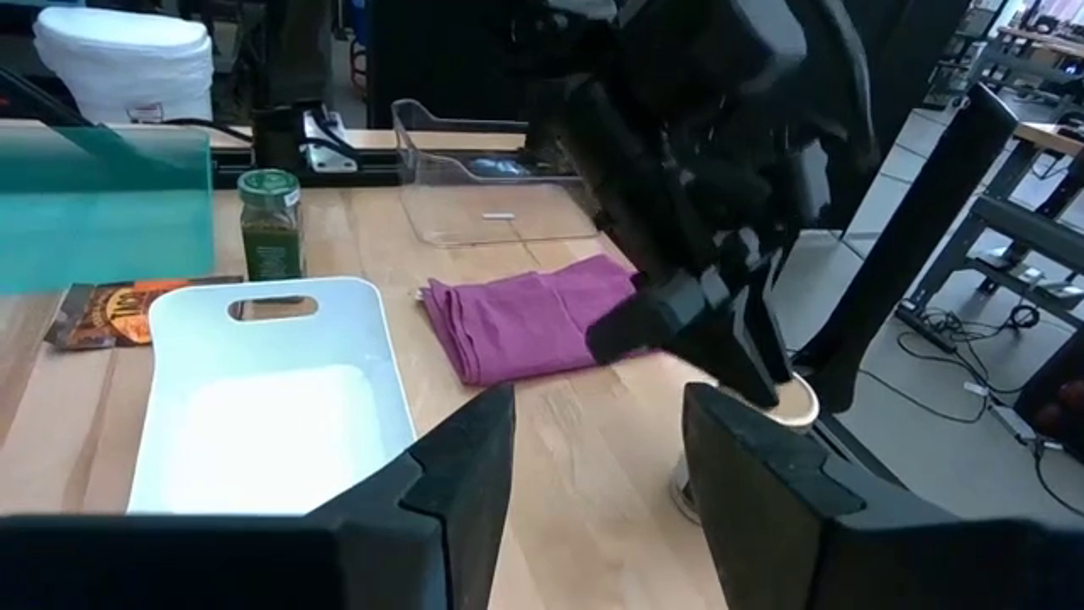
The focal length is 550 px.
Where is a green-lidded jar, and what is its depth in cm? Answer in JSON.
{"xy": [268, 187], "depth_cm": 42.6}
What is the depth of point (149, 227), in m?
0.515
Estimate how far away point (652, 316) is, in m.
0.241
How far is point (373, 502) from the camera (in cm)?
6.1
